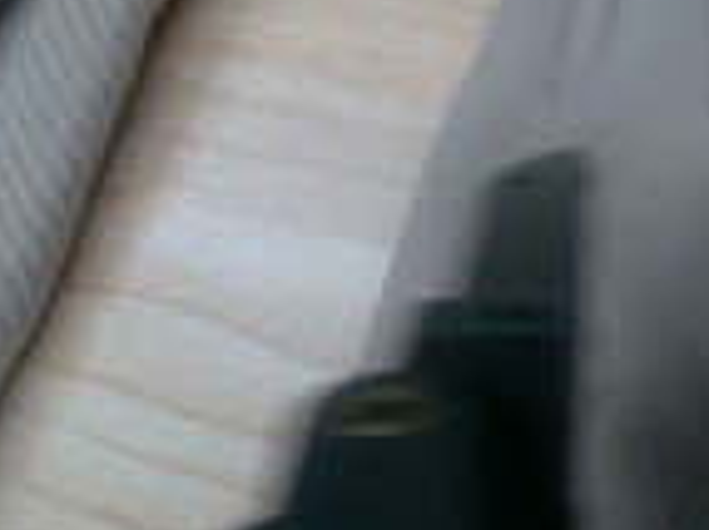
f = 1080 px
From the look of it, the point at <185, 482> is 15.2 centimetres from the camera.
Comparing the point at <443, 359> with the point at <413, 230>, the object at greater depth is the point at <413, 230>.
The point at <344, 146> has a depth from the camera of 17.3 centimetres.
The vector from the point at <443, 359> to the point at <413, 230> has a length of 8.7 centimetres.
The photo places the point at <577, 27> at a depth of 15.9 centimetres.
The point at <379, 146> is at a depth of 17.1 centimetres.
Relative to the camera, the point at <448, 165> sits at a depth of 16.2 centimetres.
The real-world distance between the point at <577, 27> and the point at <379, 146> is approximately 3.6 centimetres.
